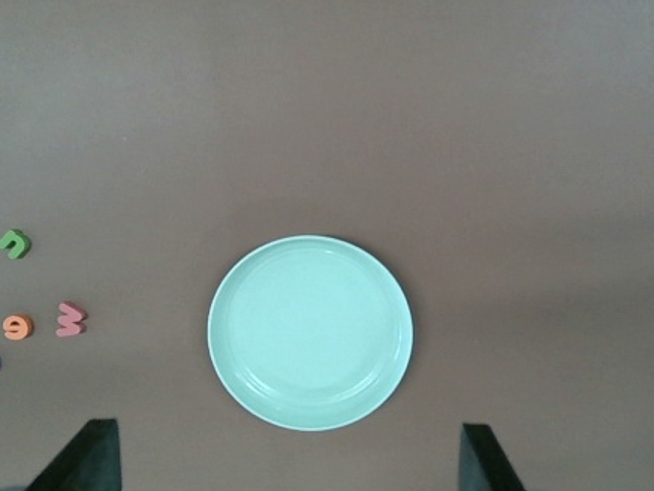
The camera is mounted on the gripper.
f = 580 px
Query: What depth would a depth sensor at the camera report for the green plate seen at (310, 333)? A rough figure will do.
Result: approx. 580 millimeters
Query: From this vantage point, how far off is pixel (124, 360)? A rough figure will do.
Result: approx. 600 millimeters
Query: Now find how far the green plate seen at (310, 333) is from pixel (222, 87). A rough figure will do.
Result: approx. 252 millimeters
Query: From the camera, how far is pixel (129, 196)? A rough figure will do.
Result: approx. 566 millimeters
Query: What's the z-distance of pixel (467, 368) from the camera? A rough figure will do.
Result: approx. 587 millimeters
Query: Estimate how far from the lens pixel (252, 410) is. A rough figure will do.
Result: approx. 581 millimeters
